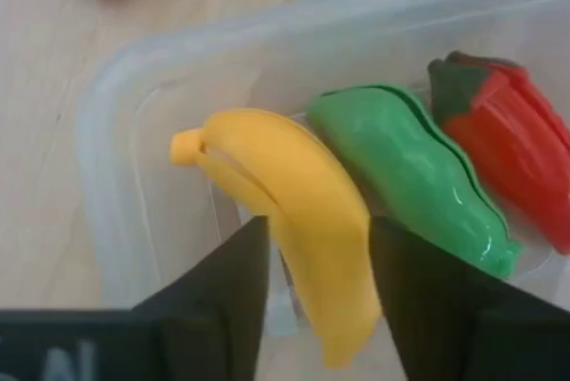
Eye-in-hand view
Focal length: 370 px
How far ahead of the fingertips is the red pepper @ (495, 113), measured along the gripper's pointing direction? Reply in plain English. 2.1 cm from the fingertips.
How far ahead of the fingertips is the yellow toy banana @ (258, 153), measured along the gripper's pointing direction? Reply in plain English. 1.2 cm from the fingertips.
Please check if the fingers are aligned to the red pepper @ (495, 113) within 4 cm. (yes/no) No
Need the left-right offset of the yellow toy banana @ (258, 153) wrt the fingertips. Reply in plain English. I'd say 1.6 cm to the left.
